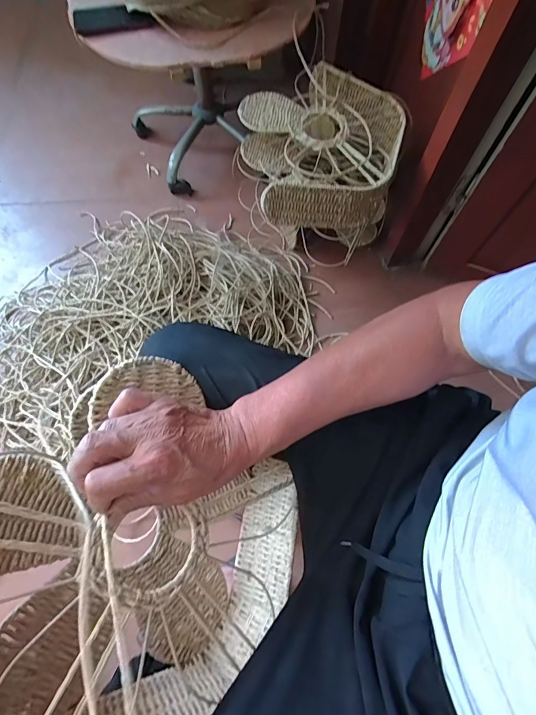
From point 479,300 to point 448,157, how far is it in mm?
633

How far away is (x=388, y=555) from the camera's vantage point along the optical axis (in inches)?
14.19

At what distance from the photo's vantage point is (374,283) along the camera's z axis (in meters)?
0.993

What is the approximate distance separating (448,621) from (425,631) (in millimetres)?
26

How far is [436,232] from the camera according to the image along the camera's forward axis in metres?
0.939

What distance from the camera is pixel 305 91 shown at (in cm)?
78.9

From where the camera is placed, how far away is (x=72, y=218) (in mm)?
1064

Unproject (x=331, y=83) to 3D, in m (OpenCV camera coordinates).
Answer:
(0.136, -0.586, 0.796)

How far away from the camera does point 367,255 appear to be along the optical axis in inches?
40.13

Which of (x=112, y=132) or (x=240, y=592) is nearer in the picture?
(x=240, y=592)

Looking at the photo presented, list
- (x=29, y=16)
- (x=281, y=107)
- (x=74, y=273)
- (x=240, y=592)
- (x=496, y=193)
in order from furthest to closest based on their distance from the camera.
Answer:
(x=29, y=16) → (x=74, y=273) → (x=496, y=193) → (x=281, y=107) → (x=240, y=592)

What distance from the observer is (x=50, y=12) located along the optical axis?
1398mm

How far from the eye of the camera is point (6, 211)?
3.537 ft

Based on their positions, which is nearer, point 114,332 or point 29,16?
point 114,332

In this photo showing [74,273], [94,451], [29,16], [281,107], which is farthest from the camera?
[29,16]

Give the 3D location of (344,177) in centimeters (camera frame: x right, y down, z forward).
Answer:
(14.9, -35.0, 72.4)

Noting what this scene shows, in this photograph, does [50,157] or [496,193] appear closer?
[496,193]

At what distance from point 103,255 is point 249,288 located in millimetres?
385

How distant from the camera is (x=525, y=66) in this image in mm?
543

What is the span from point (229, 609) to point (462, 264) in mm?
909

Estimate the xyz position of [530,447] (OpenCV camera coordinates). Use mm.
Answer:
(191, 65, 271)

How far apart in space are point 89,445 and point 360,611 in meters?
0.290

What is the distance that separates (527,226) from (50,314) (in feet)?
3.621
